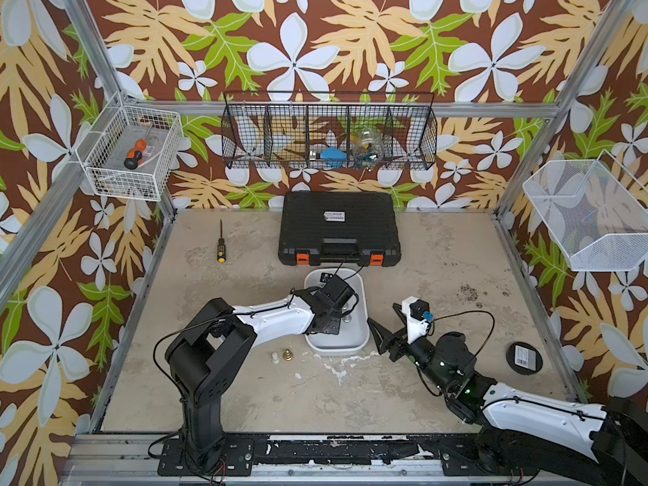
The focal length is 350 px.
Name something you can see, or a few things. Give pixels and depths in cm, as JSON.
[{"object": "yellow black screwdriver", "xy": [221, 245], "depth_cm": 111.2}, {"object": "black tool case", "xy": [325, 227], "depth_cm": 110.4}, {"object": "black base rail", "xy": [456, 455], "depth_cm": 72.7}]
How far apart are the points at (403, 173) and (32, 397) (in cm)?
110.1
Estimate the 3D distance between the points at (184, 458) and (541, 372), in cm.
85.1
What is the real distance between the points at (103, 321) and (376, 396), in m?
0.718
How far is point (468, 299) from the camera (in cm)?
100.8
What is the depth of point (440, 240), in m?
1.148
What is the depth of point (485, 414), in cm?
60.3
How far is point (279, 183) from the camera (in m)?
1.183
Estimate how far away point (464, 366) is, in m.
0.599
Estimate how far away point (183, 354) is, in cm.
50.5
